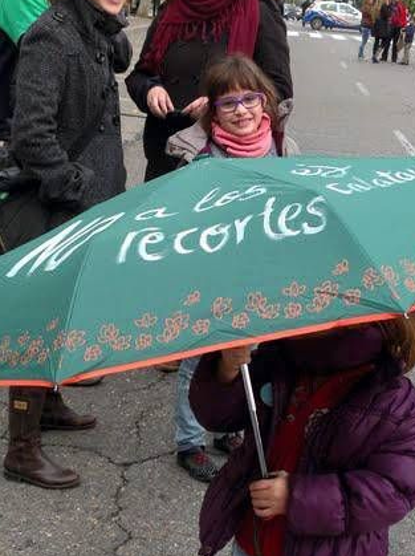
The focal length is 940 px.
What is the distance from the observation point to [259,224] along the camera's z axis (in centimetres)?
157

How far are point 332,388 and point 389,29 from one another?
29.6 metres

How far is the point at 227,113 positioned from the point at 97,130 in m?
0.59

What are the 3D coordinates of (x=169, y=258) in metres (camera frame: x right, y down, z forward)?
(-0.06, -0.03, 1.55)

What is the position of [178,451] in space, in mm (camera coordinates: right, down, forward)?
(-121, 719, 3867)

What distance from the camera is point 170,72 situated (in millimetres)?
4243

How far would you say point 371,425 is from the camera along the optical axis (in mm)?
1937

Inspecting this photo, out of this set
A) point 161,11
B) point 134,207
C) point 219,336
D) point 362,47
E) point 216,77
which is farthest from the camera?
point 362,47

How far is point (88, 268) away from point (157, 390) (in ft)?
10.2

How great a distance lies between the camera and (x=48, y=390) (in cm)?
397

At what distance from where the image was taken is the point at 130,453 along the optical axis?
13.0 ft

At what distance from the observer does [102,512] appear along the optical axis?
3.48 m

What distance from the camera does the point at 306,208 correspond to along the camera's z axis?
1603 millimetres

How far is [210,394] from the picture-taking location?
202cm

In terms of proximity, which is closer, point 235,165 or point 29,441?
point 235,165

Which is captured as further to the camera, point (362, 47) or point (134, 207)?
point (362, 47)

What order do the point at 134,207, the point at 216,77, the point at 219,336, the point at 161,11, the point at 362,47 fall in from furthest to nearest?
the point at 362,47 → the point at 161,11 → the point at 216,77 → the point at 134,207 → the point at 219,336

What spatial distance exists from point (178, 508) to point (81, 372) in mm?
2231

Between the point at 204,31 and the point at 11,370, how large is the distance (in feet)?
9.48

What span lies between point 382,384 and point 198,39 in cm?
257

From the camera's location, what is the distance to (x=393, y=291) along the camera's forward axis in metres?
1.48

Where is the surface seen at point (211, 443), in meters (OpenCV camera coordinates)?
(0.02, 0.72, 4.05)

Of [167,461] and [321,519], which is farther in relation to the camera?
[167,461]
